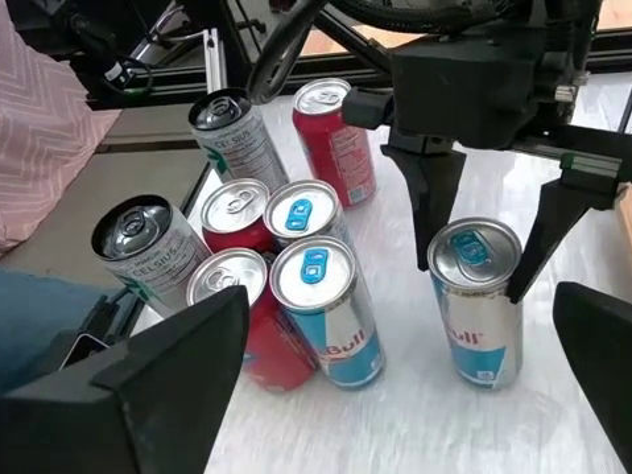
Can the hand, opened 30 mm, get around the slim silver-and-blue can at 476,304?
Nope
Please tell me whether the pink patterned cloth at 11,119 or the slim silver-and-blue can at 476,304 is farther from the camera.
The pink patterned cloth
